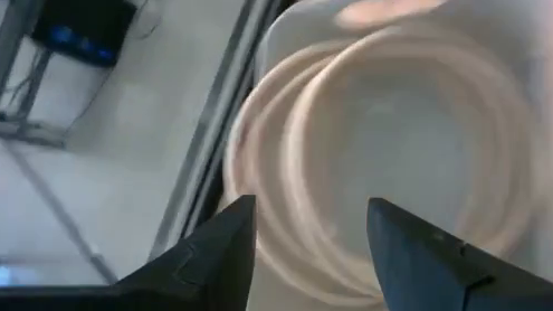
Q1. Please identify which of the point at x=235, y=242 and the point at x=150, y=145 is nearest the camera.
A1. The point at x=235, y=242.

Q2. How far away from the viewer does the point at x=6, y=218 sit?
A2. 9.4 ft.

Q3. Please estimate how far the point at x=235, y=242 lies from the point at x=216, y=34.
A3. 6.4 ft.

Q4. Which of the point at x=78, y=82 and the point at x=216, y=34 is the camera farther from?
A4. The point at x=78, y=82.

Q5. Find the depth of the point at x=91, y=162.
A5. 7.8 ft.

Q6. Distance from the point at x=150, y=145 to the point at x=78, y=82?
A6. 3.7 ft.

Q7. What's the distance to the point at x=49, y=280 from the camera position?
A7. 7.6 ft.

